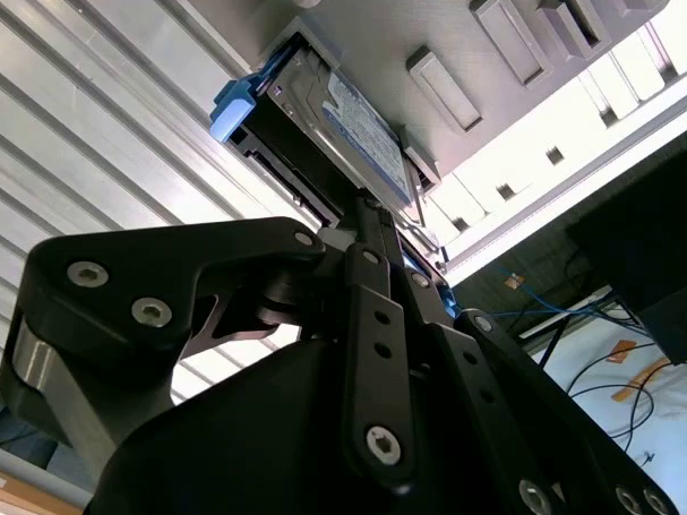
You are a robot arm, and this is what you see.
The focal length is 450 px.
> How far from the camera would you say the point at (222, 350) is in m? Answer in a sentence.
The depth is 0.414 m.
> How far does the point at (241, 75) lie from the point of view of this shot in m? Answer in a sentence.
Its depth is about 0.286 m.
> How far off is the point at (208, 233) from whoever took this picture in m? Answer in a sentence.
I'd estimate 0.098 m.
> how far away is the point at (381, 120) from the camera in this shot
In m, please. Tell me briefly.
Depth: 0.277 m.
> Estimate the distance from the camera to the point at (31, 358). In m, please. Tell me briefly.
Roughly 0.077 m from the viewpoint.
